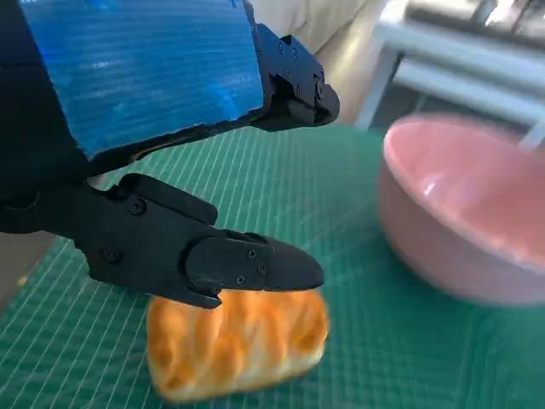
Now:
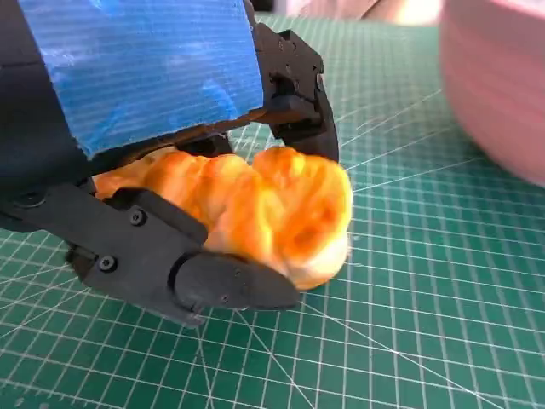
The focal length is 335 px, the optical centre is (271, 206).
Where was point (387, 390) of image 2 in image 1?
out of view
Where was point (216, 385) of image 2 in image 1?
out of view
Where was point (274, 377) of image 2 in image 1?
out of view
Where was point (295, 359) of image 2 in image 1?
out of view
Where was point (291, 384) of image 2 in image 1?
out of view
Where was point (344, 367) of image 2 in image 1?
out of view
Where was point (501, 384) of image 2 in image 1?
out of view
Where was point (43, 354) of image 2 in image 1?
out of view
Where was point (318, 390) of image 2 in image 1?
out of view
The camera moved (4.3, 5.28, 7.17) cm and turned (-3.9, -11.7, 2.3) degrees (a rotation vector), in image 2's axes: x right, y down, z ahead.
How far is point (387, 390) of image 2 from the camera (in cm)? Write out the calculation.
In image 1: out of view, so can't triangulate
Depth ≈ 12.9 cm
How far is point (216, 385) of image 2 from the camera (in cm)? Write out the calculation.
In image 1: out of view, so can't triangulate
Depth ≈ 13.0 cm
